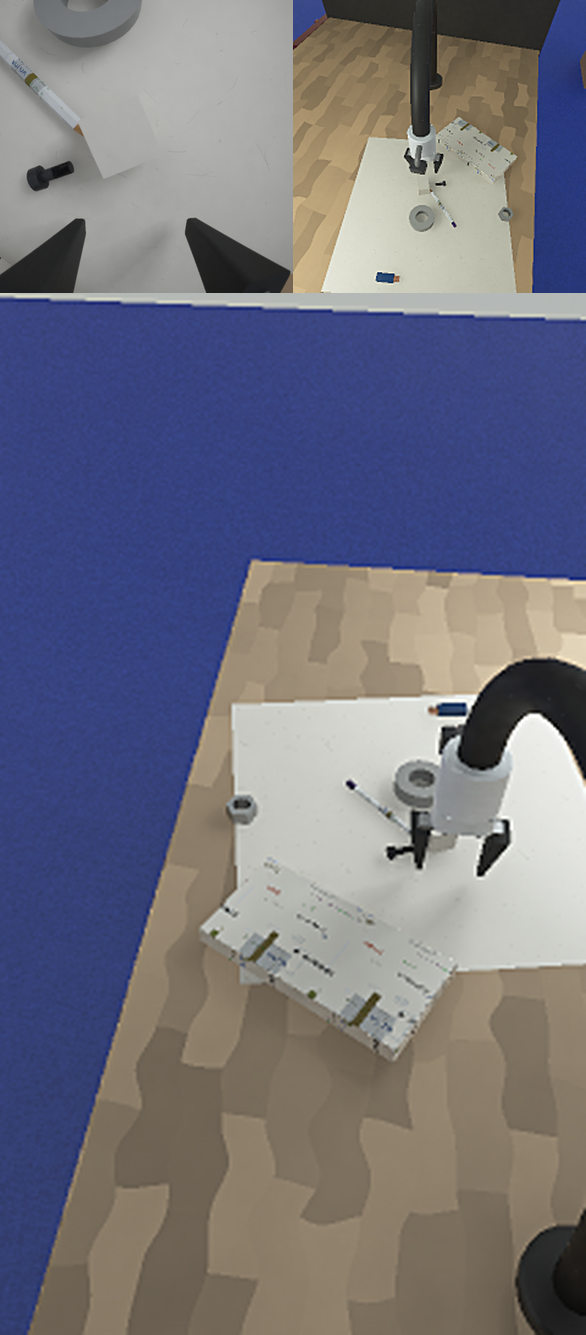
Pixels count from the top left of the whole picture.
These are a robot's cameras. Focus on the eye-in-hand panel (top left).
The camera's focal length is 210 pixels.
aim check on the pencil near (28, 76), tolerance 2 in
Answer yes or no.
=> No.
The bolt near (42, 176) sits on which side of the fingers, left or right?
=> The answer is left.
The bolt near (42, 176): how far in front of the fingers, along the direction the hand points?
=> It's 0.7 cm.
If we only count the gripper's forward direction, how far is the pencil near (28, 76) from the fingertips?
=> The pencil near (28, 76) is 1.1 cm ahead.
